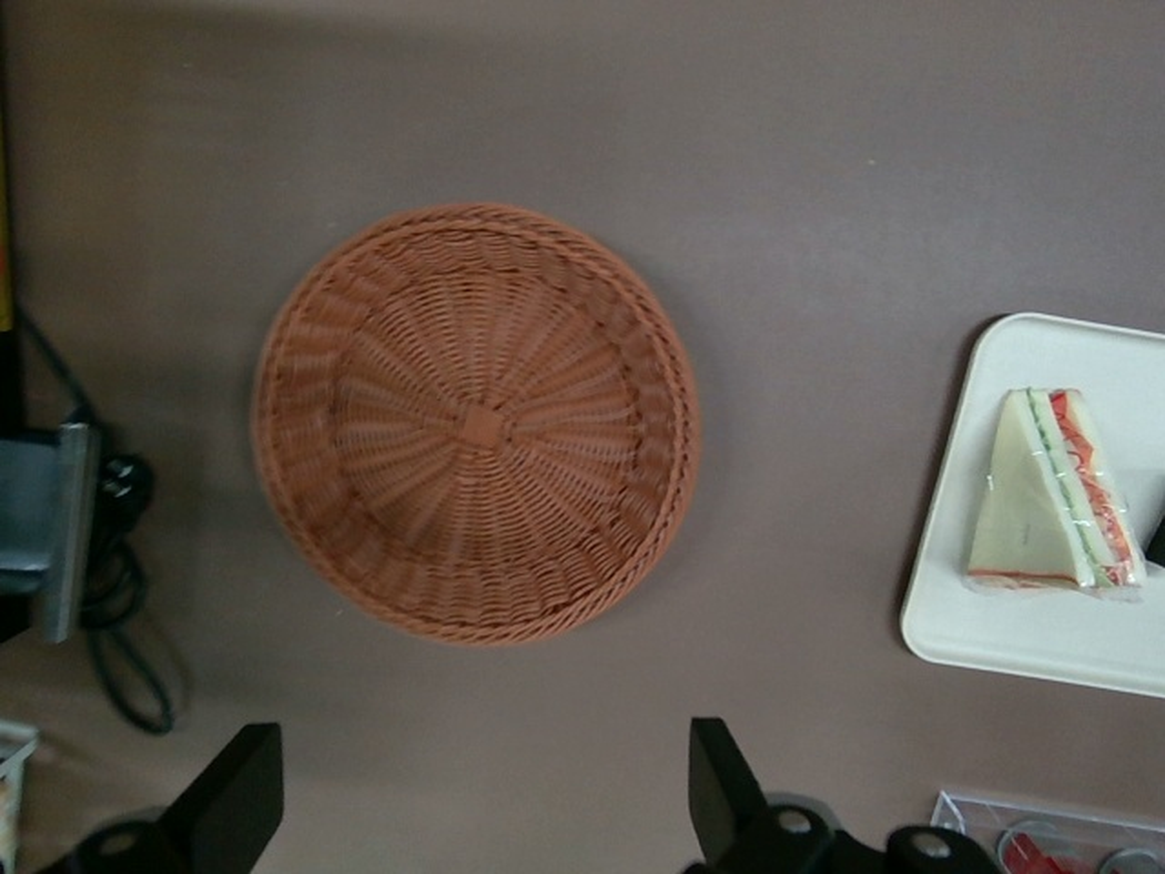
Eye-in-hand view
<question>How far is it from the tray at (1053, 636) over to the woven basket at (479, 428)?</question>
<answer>0.462 meters</answer>
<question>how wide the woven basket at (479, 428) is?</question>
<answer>0.288 meters</answer>
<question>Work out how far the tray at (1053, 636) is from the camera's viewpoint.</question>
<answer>0.536 meters</answer>
